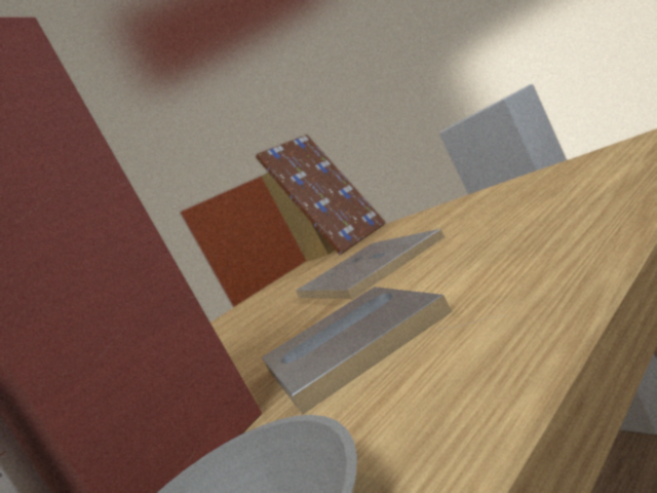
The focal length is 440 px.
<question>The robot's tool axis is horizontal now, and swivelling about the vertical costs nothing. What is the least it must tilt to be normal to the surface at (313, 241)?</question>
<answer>About 0 degrees.</answer>
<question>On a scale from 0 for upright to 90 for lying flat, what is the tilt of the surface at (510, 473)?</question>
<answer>About 45 degrees.</answer>
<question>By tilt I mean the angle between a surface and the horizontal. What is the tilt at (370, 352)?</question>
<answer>About 90 degrees.</answer>
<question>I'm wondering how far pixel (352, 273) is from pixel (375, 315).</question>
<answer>About 14.4 cm.</answer>
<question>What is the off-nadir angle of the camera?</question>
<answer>About 84 degrees.</answer>
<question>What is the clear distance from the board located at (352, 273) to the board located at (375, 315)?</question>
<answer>About 4.2 cm.</answer>
